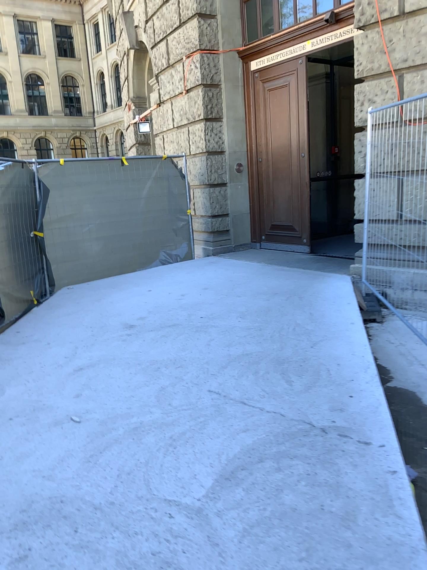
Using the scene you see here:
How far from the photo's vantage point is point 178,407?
9.92 ft

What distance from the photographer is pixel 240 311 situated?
15.7 ft

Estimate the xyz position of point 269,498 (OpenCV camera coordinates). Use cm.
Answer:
(25, 98, 217)

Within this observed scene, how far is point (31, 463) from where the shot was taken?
8.43 ft

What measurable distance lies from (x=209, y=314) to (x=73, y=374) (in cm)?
160

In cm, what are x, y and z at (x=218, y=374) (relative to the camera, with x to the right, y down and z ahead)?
(3, 66, 345)

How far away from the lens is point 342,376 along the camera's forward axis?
3260mm

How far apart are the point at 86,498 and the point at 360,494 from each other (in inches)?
50.0

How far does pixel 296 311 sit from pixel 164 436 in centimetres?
226

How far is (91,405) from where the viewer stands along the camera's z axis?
10.3 ft

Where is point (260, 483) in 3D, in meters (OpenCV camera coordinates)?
(0.22, 0.95, 2.27)

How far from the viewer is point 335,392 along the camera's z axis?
10.0ft

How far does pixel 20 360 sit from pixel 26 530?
2156mm

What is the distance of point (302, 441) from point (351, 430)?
293 millimetres

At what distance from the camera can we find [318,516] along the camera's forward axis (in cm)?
204

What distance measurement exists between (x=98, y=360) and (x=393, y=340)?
2.61 meters

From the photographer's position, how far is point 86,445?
269 cm

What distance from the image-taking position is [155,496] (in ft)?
7.33
